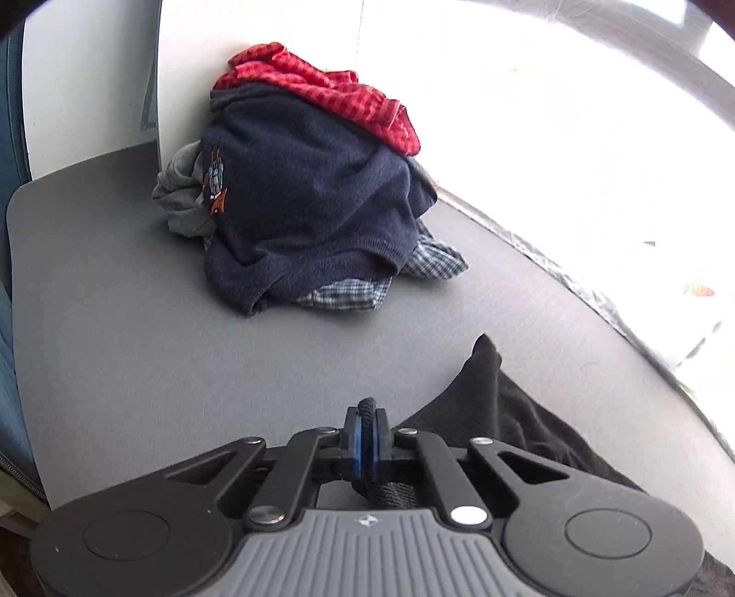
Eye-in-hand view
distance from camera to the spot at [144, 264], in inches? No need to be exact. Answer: about 14 in
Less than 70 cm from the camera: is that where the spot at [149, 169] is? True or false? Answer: true
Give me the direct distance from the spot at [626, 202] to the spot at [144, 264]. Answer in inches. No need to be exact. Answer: about 29 in
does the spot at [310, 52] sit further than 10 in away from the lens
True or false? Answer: true
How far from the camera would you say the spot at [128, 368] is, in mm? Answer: about 263 mm
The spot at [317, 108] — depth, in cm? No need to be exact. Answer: about 35 cm
